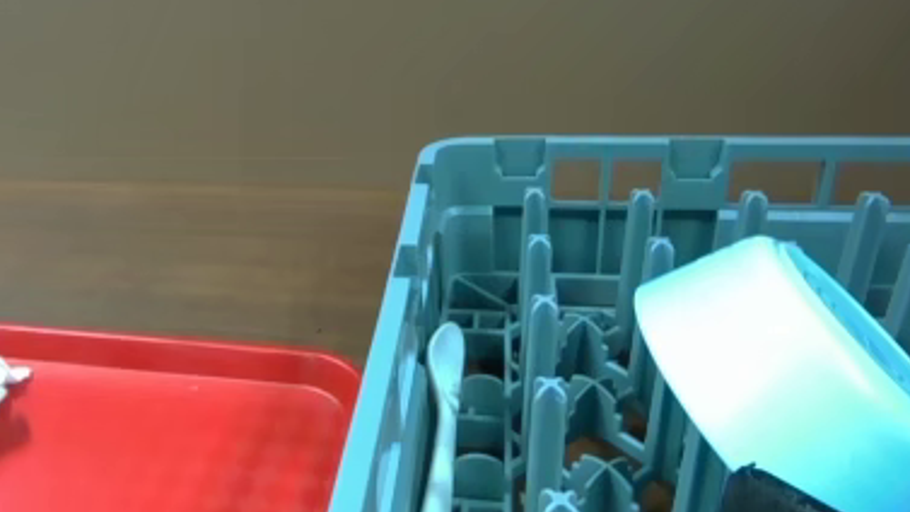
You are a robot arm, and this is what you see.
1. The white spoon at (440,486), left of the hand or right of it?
Right.
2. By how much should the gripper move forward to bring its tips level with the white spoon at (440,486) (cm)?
16.2 centimeters.
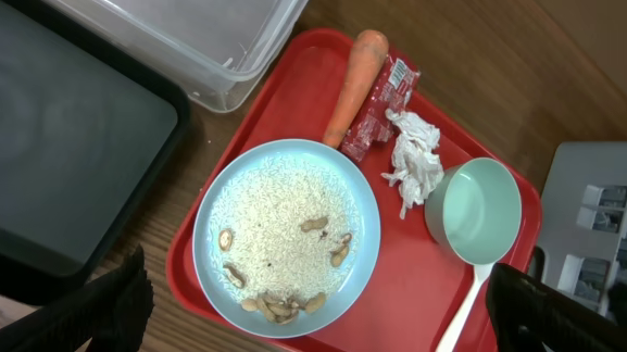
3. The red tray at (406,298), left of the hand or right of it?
Right.
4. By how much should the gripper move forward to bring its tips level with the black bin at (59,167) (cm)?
17.7 centimeters.
